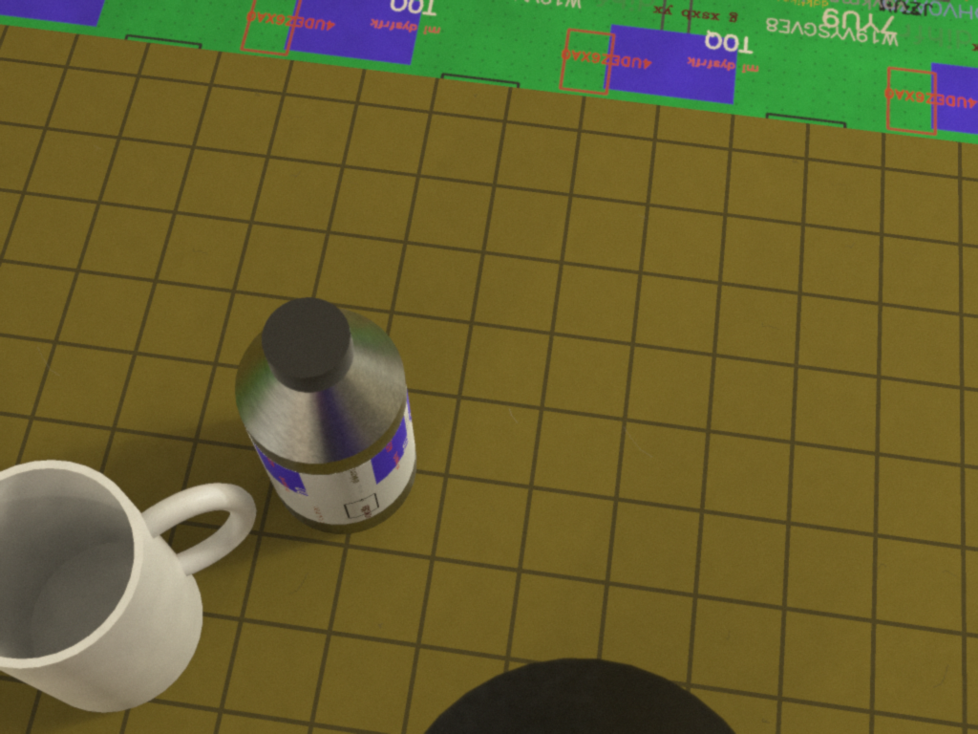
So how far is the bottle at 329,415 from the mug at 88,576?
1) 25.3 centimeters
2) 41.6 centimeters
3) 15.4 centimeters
3
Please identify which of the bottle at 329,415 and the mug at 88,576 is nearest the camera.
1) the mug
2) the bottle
2
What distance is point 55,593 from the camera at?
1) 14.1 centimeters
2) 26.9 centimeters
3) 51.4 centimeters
3
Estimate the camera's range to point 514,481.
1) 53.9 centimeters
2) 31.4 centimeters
1
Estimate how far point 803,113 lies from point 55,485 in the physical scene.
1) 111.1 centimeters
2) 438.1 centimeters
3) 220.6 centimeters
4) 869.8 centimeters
1
